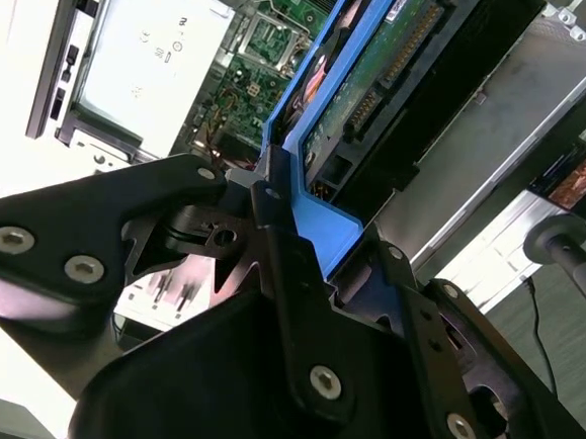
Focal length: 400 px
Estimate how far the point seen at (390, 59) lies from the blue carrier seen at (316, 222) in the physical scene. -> My estimate is 53 millimeters.
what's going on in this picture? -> a black gripper is reaching over an opened-up piece of computer equipment, with green circuit boards, a bright blue frame and metal panels in view.
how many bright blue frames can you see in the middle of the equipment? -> there's one bright blue frame.
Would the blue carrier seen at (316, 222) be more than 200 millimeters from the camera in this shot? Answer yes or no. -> no
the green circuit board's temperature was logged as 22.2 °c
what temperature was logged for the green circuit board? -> it was logged at 22.2 °c.
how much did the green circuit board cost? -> i can't tell what the circuit board cost from a photo.
